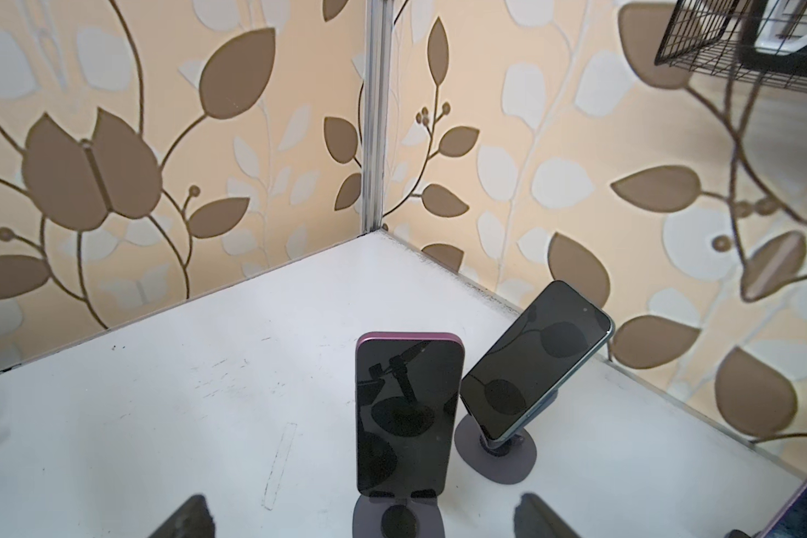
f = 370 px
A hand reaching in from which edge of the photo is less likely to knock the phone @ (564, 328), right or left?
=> Left
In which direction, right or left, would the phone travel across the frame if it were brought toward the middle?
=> Left
